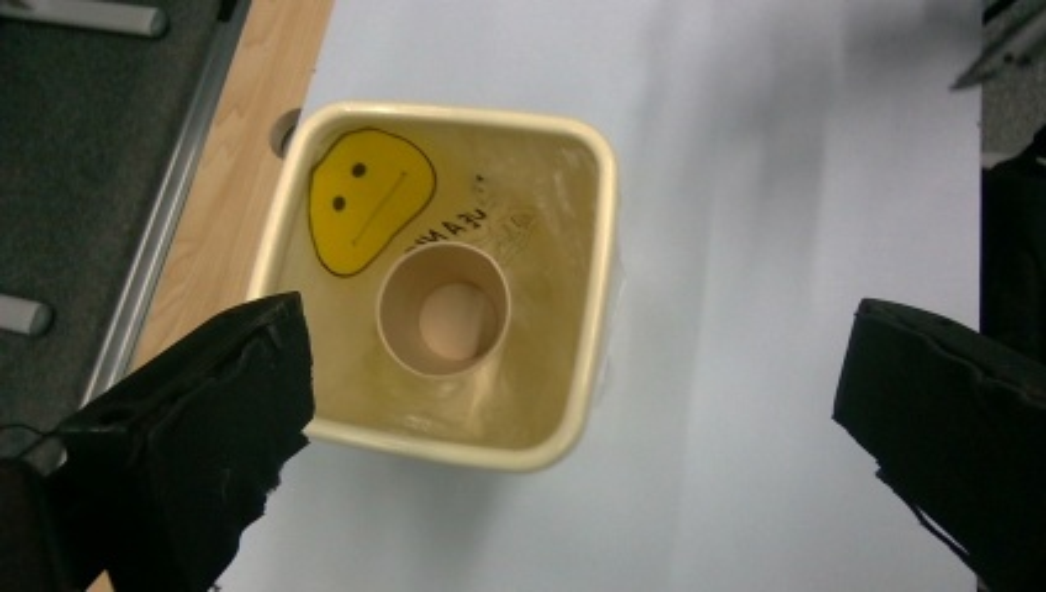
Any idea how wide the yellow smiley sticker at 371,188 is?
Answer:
7.2 centimeters
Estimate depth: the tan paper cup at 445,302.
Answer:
35.6 centimeters
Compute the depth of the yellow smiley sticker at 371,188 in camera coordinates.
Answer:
29.5 centimeters
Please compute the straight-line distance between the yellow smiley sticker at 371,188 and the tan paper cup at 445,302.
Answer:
9.3 centimeters
